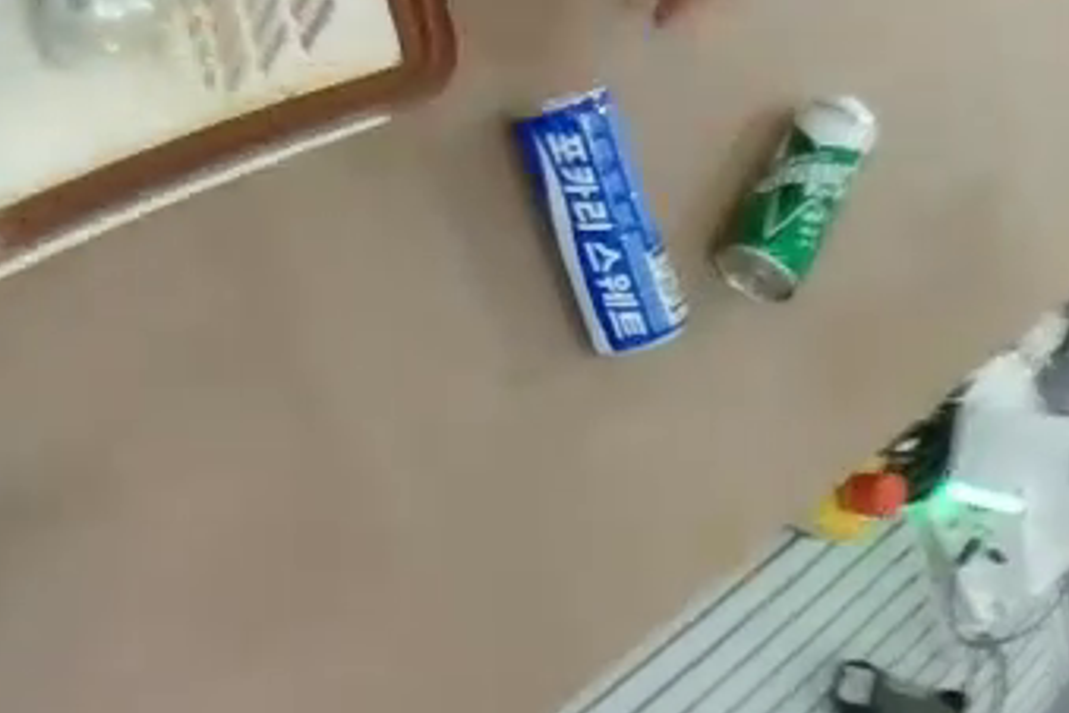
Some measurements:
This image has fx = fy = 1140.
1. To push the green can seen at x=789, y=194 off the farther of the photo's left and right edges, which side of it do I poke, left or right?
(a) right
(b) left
(a) right
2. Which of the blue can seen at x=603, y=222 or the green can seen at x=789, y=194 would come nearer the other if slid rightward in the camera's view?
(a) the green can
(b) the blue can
(b) the blue can
